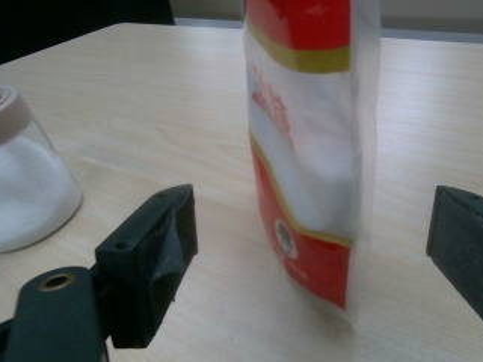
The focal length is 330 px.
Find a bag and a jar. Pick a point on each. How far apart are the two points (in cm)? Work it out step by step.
Bag: at (311, 38), depth ≈ 9.2 cm
Jar: at (21, 192), depth ≈ 21.6 cm
Offset in the image plane ≈ 18.7 cm
Depth offset = 21.6 − 9.2 = 12.4 cm
Distance = √(offset in the image plane² + depth offset²) = √(18.7² + 12.4²) = 22.4 cm
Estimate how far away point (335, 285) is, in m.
0.153
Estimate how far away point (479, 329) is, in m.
0.161
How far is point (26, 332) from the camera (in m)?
0.049
